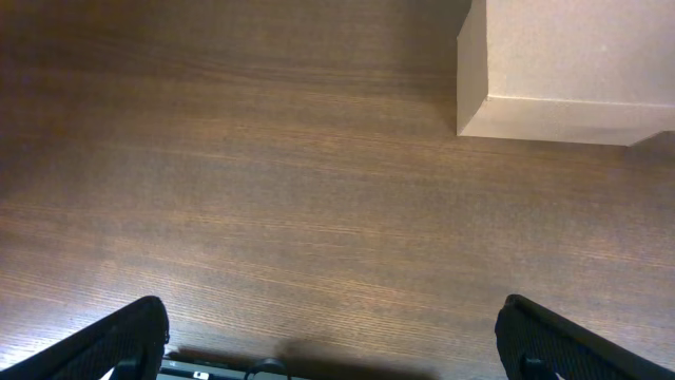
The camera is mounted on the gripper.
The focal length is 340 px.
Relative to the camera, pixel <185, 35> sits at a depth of 450 millimeters.
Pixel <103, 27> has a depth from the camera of 460 millimeters.
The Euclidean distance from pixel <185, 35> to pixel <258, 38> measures 100 millimeters.
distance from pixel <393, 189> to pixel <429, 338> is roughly 160 millimeters
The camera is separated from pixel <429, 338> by 349 millimeters.
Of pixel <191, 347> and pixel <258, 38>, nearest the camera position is pixel <191, 347>.
